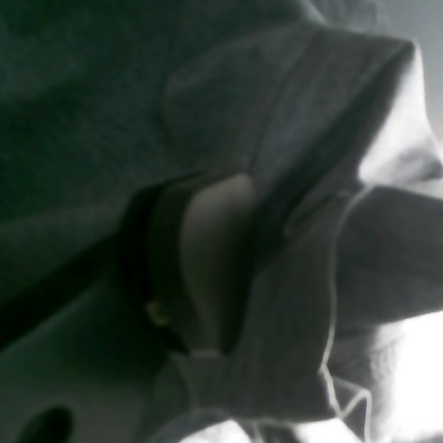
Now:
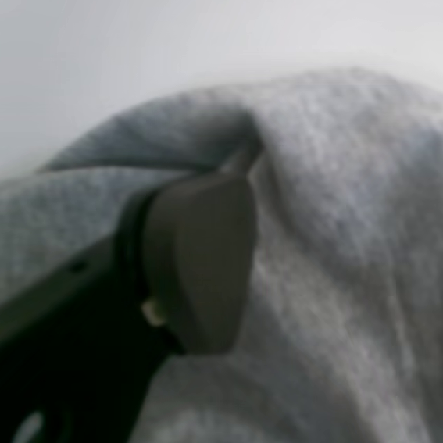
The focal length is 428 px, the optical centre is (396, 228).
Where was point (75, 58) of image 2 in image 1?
out of view
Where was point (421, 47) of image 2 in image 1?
out of view
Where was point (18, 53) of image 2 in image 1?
out of view
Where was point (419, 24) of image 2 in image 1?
out of view
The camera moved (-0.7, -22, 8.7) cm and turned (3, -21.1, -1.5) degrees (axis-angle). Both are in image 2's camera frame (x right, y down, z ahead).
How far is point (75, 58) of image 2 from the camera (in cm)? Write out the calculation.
In image 1: out of view, so can't triangulate
Depth by eye ≈ 18.4 cm
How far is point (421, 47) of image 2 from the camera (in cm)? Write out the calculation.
In image 1: out of view, so can't triangulate
Depth by eye ≈ 16.6 cm
